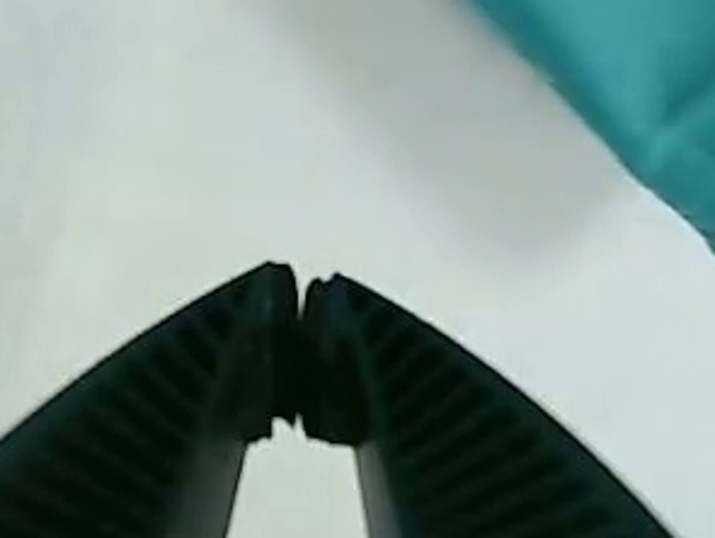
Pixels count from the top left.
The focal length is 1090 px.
The camera sees the surface at <39, 236> at a depth of 253mm.
The camera sees the surface at <684, 524> at a depth of 325mm.
The camera sees the surface at <415, 10> at a depth of 250mm.
The camera sees the surface at <561, 500> at a depth of 97mm.
